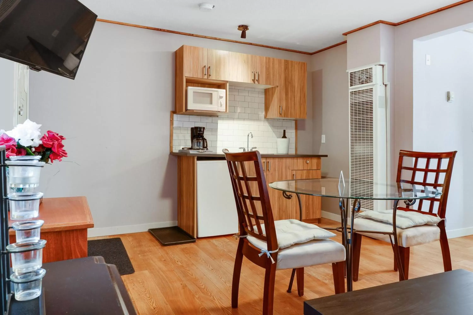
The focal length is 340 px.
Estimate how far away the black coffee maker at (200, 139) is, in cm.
413.3
